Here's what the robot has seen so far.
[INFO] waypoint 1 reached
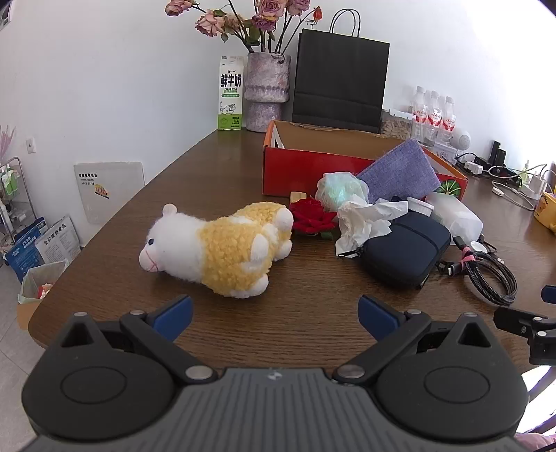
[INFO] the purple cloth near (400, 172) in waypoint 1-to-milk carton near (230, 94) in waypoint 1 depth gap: 35.3cm
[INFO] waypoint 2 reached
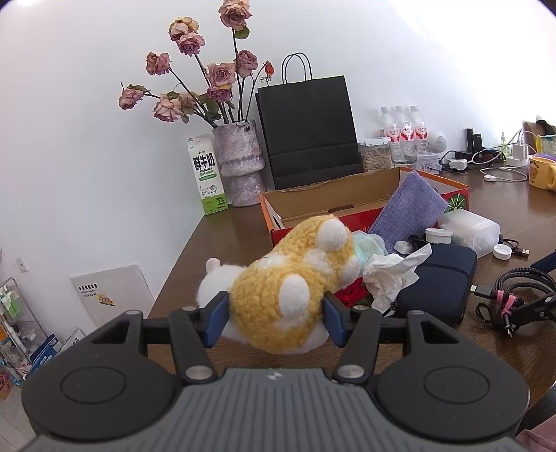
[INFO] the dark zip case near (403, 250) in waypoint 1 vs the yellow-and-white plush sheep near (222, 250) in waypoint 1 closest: The yellow-and-white plush sheep
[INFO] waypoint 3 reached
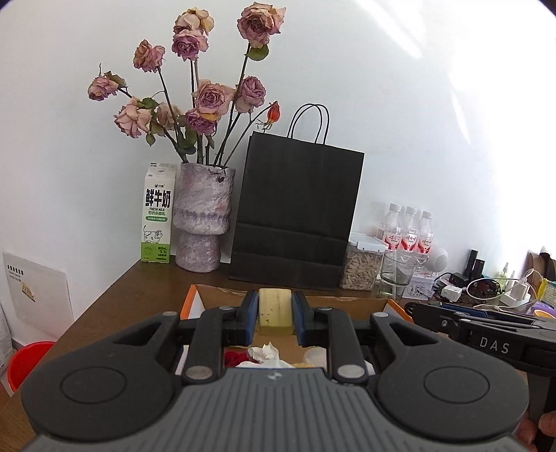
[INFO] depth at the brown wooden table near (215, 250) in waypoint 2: 48.7cm
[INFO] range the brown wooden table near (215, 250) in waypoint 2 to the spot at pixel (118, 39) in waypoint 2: 85.9cm
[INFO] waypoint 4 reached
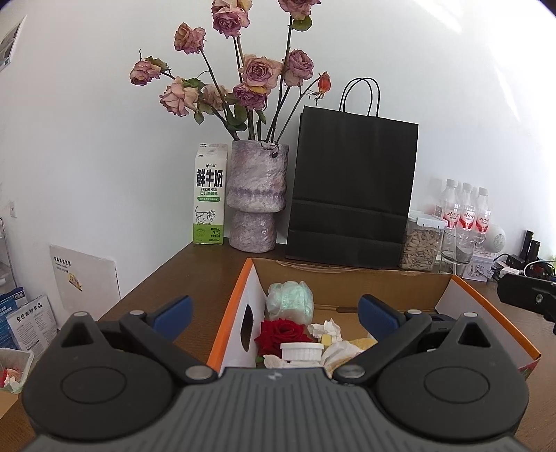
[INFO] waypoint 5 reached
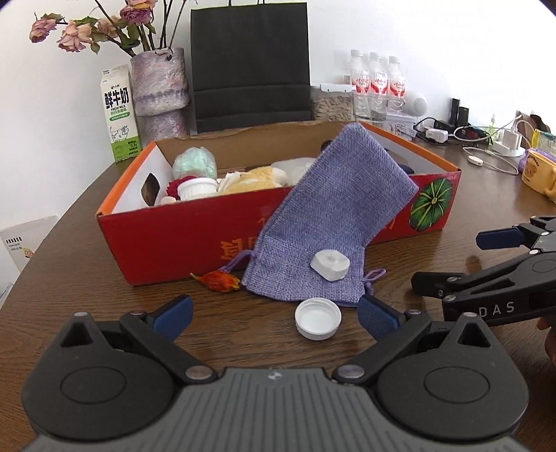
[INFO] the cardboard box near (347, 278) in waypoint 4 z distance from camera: 35.3cm
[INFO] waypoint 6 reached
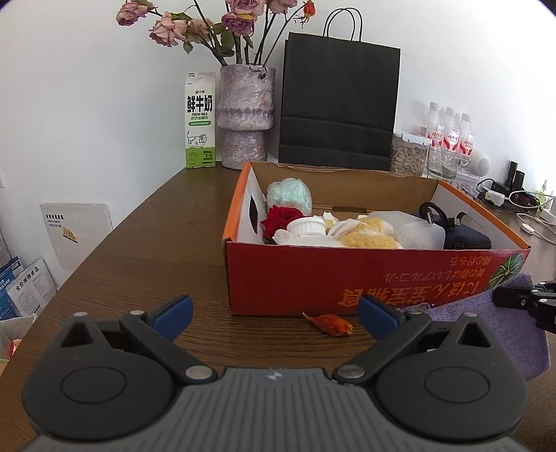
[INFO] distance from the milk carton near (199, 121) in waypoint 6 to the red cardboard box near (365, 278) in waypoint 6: 51.4cm
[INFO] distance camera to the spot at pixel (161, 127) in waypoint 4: 62.9cm
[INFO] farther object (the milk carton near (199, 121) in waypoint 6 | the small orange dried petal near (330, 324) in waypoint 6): The milk carton
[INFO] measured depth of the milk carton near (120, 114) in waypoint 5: 47.4cm
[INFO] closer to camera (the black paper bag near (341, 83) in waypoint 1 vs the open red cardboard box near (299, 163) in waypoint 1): The open red cardboard box
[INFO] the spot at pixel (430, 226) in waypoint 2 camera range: 32.8cm
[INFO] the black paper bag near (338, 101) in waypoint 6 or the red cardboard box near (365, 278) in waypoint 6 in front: The red cardboard box
